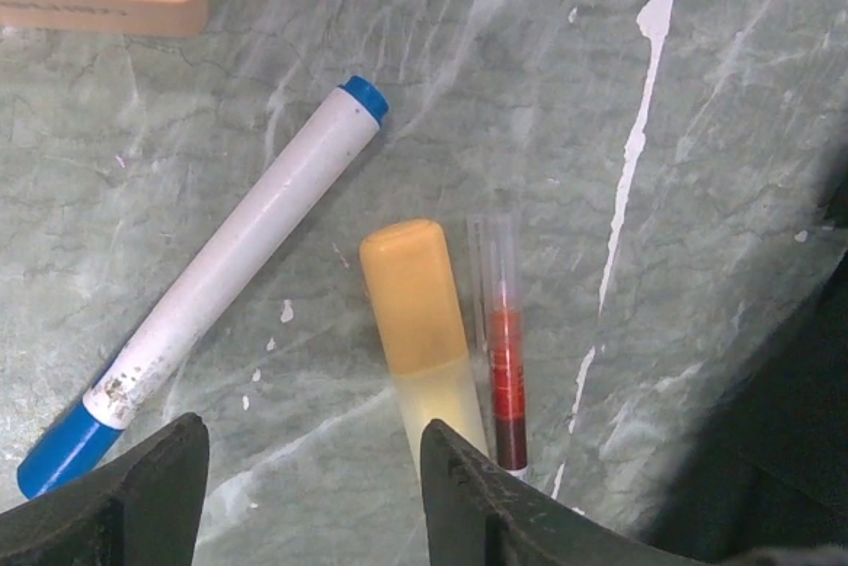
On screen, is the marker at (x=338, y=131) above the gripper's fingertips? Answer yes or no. Yes.
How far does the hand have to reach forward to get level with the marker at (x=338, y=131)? ~0.063 m.
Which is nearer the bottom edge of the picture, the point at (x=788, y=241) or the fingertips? The fingertips.
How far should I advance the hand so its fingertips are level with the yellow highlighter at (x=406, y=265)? ~0.044 m.
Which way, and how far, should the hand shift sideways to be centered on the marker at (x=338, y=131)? Right: 0.005 m.
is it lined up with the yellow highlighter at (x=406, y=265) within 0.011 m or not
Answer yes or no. No.
